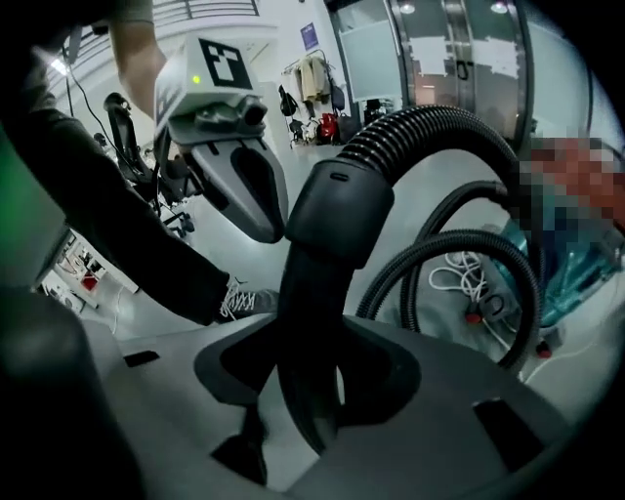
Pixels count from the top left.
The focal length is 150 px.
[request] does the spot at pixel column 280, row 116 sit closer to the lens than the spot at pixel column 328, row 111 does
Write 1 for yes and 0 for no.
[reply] 0
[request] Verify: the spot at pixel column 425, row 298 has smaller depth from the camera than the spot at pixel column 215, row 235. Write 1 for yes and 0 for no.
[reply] 1
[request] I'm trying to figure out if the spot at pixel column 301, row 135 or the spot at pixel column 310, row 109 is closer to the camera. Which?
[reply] The spot at pixel column 310, row 109.
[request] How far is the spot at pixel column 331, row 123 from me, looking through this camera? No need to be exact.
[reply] 6 ft.
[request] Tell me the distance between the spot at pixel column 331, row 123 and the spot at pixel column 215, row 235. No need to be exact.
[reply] 8 ft.
